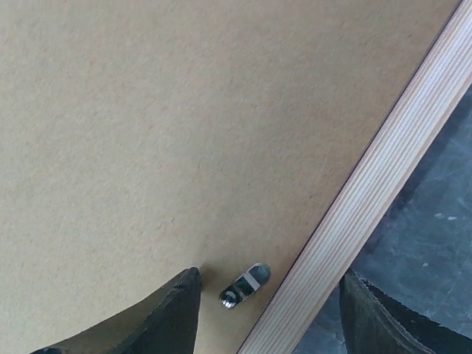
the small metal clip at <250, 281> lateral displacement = Left: 7 mm
